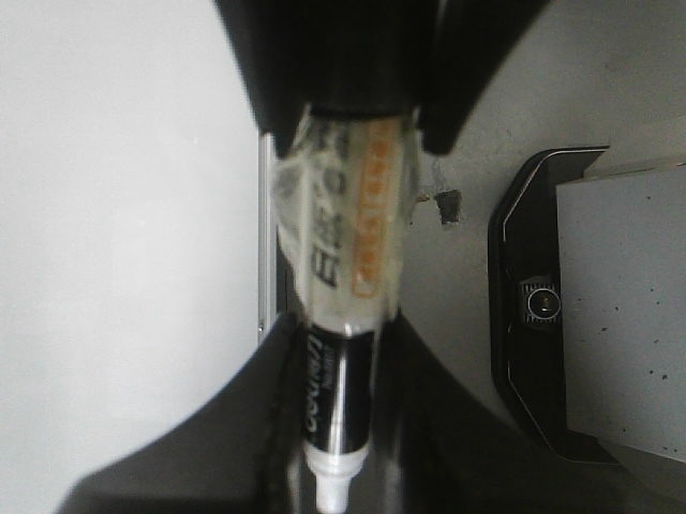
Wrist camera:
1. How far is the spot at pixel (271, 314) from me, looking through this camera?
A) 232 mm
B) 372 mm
B)
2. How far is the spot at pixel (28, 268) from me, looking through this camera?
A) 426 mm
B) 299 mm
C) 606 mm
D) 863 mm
B)
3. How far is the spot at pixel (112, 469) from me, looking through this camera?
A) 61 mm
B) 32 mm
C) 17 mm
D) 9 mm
A)
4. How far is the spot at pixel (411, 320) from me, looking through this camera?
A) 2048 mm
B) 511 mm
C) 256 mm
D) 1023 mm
D)
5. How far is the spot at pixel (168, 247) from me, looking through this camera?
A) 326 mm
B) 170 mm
A)
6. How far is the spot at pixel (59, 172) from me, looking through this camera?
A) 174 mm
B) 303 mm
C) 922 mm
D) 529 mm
B)
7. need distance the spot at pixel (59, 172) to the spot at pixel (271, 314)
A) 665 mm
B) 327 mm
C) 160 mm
C)
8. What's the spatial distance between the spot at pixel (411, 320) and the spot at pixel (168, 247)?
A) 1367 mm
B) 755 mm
B)
